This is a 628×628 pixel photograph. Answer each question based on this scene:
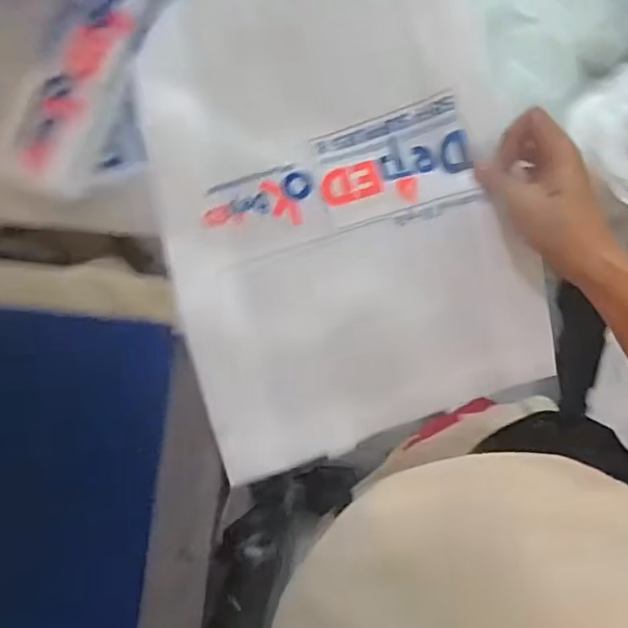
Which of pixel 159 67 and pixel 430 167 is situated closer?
pixel 430 167

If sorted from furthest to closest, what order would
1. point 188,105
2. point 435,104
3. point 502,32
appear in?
point 502,32 → point 188,105 → point 435,104

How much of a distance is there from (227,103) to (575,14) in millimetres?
1067

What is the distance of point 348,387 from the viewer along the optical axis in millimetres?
521

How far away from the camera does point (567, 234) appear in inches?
16.23

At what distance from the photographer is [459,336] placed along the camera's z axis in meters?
0.499

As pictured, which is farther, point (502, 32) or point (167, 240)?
point (502, 32)

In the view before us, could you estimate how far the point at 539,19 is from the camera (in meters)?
1.248

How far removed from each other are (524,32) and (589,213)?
1063mm

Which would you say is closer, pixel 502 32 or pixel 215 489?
pixel 215 489

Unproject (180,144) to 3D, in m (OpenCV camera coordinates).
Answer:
(-0.111, -0.144, 0.533)

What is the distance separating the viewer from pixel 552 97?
133.8 cm

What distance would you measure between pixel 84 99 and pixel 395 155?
1.098 feet

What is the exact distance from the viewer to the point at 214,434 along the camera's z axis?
0.509m

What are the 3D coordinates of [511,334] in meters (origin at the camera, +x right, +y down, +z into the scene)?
(0.167, 0.018, 0.489)

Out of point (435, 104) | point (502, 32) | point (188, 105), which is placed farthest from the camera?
point (502, 32)

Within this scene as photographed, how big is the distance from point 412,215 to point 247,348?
0.174 meters

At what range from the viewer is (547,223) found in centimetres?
42.7

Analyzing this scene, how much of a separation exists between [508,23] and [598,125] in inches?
23.55

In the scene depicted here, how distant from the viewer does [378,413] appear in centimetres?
52.1

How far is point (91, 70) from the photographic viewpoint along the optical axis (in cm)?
63.2

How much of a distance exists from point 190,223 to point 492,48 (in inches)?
42.03

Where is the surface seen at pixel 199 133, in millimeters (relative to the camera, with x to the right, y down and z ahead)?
(-95, -156, 538)
